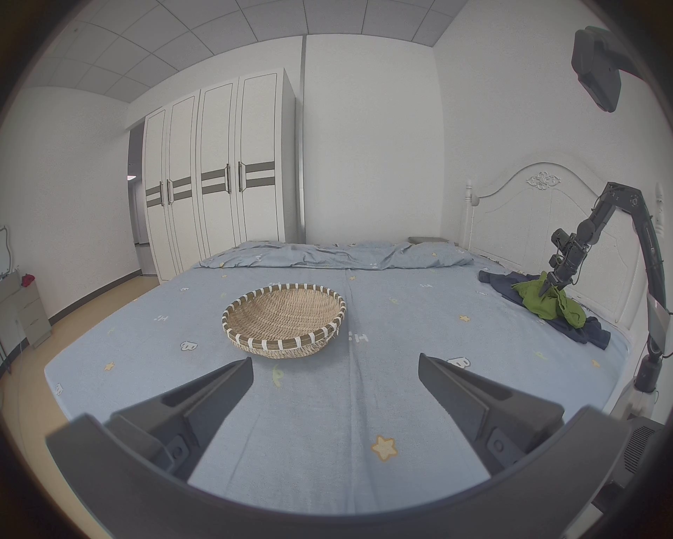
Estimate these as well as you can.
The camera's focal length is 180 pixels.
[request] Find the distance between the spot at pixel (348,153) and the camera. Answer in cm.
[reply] Roughly 166.6 cm
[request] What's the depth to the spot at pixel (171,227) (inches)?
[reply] Roughly 53.0 in
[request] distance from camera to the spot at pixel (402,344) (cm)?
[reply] Roughly 38.3 cm
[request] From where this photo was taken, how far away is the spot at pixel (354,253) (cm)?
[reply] Roughly 95.3 cm
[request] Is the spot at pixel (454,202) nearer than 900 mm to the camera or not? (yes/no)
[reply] No
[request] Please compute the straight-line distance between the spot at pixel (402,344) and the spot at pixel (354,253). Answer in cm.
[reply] Roughly 62.7 cm
